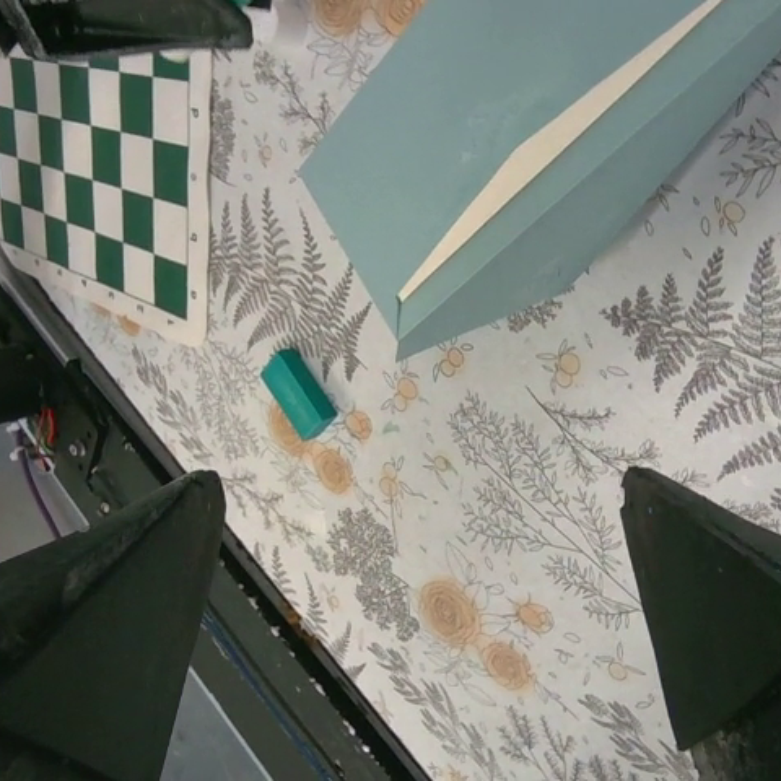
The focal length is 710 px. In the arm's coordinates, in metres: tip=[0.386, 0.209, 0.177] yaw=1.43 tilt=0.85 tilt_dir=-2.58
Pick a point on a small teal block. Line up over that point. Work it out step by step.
Small teal block: at (290, 383)
Spot straight below the gripper: (676, 352)
Gap right in the image ≈ -0.213 m
Gap up in the image ≈ -0.040 m
Image right, in the arm's axes = (cos(yaw), sin(yaw)) = (cos(1.43), sin(1.43)) = (0.140, 0.990)
Image up, in the arm's axes = (-sin(yaw), cos(yaw)) = (-0.990, 0.140)
Move = gap right × image right + gap up × image up = -0.213 × (0.140, 0.990) + (-0.040) × (-0.990, 0.140) = (0.010, -0.216) m
Target = tip + move = (0.386, 0.209) + (0.010, -0.216) = (0.396, -0.007) m
Distance to move = √(0.010² + (-0.216)²) = 0.216 m
Lined up before the move (within 0.02 m)? 0.216 ≥ 0.02, so no
